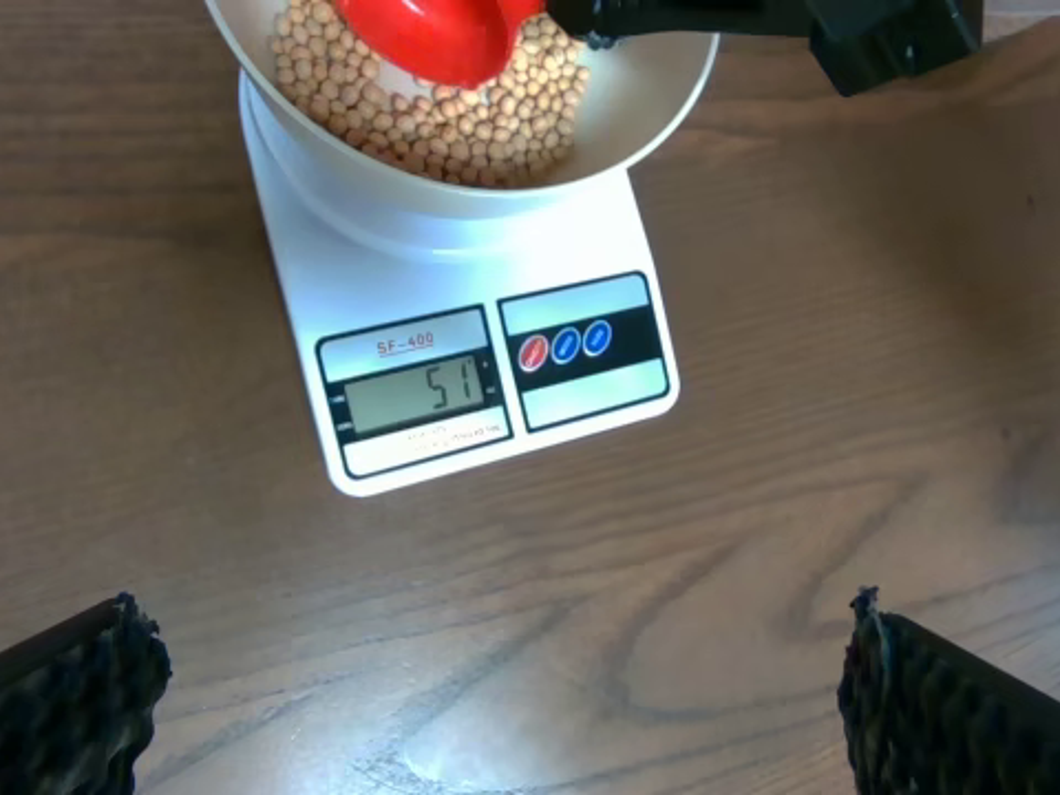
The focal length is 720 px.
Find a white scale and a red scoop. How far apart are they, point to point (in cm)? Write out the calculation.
White scale: at (482, 332), depth ≈ 28.6 cm
Red scoop: at (447, 40), depth ≈ 23.9 cm
Gap across the image ≈ 9.4 cm
Depth gap = 28.6 − 23.9 = 4.7 cm
Straight-line distance = √(gap across the image² + depth gap²) = √(9.4² + 4.7²) = 10.5 cm
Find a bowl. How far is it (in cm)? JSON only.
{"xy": [652, 69], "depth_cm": 24.9}
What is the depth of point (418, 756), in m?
0.278
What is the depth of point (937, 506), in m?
0.355
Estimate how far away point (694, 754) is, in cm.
30.6
